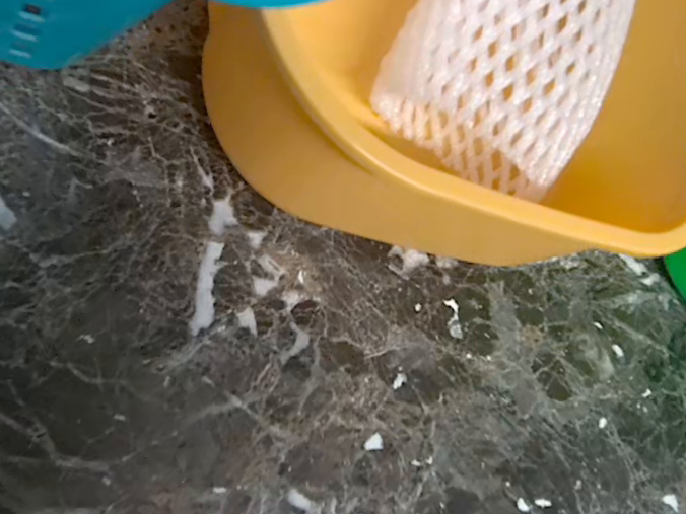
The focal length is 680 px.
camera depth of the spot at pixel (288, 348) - 7.8 inches
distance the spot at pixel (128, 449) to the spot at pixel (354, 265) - 3.4 inches
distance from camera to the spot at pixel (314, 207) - 7.5 inches
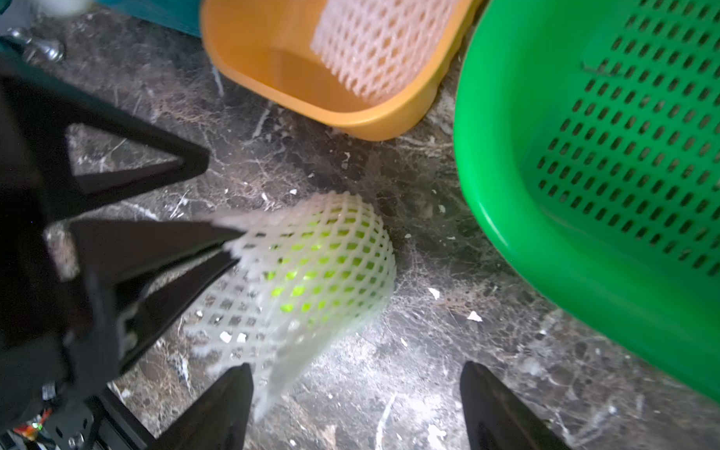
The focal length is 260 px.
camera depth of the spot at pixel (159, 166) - 5.7 inches
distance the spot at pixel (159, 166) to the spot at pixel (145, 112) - 7.6 inches
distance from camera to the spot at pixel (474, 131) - 3.5 inches
